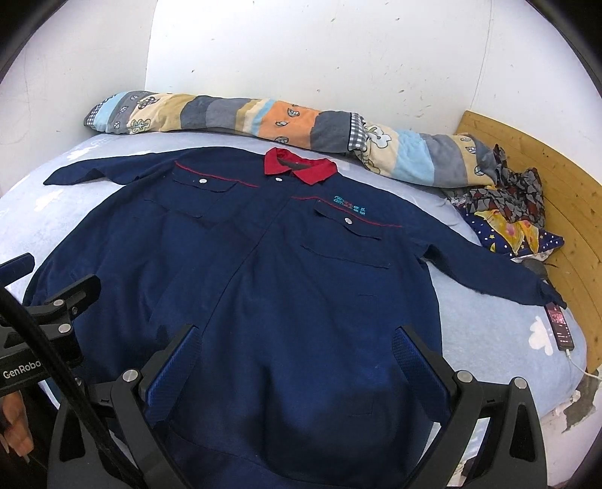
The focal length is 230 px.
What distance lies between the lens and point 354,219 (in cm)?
37.5

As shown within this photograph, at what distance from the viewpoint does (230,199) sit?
1.140ft

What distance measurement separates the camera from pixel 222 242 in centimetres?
26.3

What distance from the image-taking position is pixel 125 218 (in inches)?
10.33

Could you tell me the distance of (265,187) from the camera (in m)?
0.399

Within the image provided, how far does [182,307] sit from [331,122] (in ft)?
2.381

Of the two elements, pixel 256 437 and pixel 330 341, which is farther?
pixel 330 341

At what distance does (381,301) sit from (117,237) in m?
0.336

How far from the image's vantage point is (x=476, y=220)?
507mm

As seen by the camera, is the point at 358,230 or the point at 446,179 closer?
the point at 358,230

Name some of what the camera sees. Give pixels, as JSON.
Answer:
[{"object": "phone", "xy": [561, 327]}, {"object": "wooden headboard", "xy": [564, 211]}]

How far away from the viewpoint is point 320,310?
8.77 inches

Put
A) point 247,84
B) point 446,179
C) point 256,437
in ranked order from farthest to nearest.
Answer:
point 247,84 → point 446,179 → point 256,437

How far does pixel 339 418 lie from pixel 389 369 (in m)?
0.067

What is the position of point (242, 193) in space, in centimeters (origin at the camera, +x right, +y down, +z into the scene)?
(-9.1, -10.8, 36.9)

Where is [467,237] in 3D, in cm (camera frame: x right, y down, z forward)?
(42.6, -5.5, 46.5)

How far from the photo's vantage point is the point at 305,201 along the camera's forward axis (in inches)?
15.28

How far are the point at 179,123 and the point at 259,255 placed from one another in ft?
2.616
